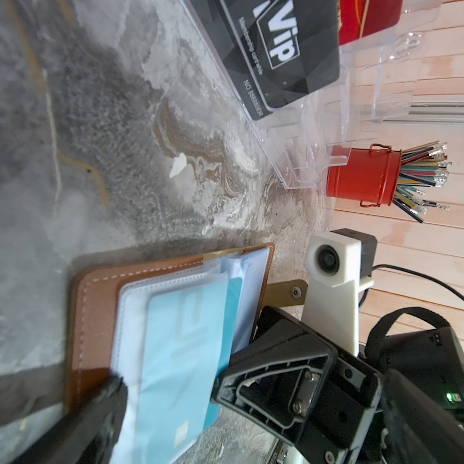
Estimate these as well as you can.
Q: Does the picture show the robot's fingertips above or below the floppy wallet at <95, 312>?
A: Below.
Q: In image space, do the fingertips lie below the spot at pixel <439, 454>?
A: No.
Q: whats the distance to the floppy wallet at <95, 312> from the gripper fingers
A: 2.3 inches.
